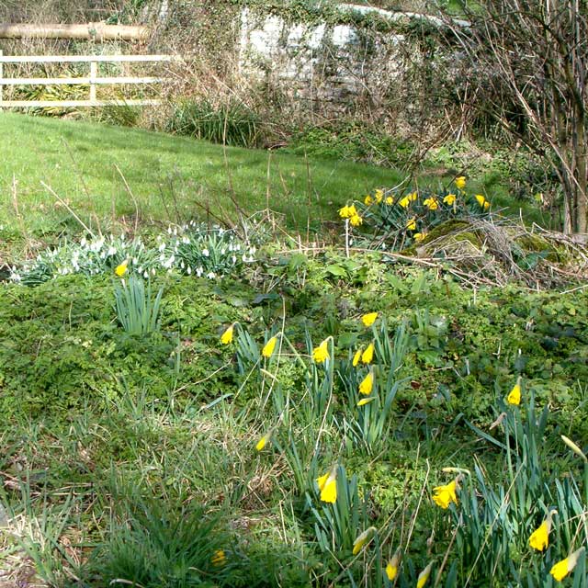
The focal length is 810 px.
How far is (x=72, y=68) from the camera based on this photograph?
16.0 meters

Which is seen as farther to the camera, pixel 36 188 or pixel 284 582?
pixel 36 188

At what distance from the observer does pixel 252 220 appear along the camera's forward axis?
6.47 meters

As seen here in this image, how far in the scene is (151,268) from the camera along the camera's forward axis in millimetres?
4762

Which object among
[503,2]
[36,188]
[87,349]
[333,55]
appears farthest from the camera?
[333,55]

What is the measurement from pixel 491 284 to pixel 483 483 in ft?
9.07

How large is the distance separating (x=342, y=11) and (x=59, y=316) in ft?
38.4

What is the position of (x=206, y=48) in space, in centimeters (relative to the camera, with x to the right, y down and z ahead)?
(-161, -450, 1482)

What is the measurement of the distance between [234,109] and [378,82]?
9.49ft

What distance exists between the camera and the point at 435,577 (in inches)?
87.9

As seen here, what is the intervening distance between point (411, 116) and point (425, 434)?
35.4 feet

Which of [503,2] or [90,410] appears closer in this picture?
[90,410]

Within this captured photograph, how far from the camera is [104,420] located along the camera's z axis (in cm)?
333

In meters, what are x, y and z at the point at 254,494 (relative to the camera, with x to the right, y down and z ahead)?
(-0.15, 0.73, 2.94)

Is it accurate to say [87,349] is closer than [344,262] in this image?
Yes

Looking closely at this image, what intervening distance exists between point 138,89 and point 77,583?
1334 centimetres

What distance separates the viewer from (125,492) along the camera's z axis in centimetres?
281

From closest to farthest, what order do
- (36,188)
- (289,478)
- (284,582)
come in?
(284,582) → (289,478) → (36,188)

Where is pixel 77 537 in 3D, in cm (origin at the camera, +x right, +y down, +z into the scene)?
(-74, 83, 276)

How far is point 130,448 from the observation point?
315cm

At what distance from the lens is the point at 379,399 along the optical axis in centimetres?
313

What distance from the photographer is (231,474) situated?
3014 mm

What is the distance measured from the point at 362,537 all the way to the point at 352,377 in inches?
48.2
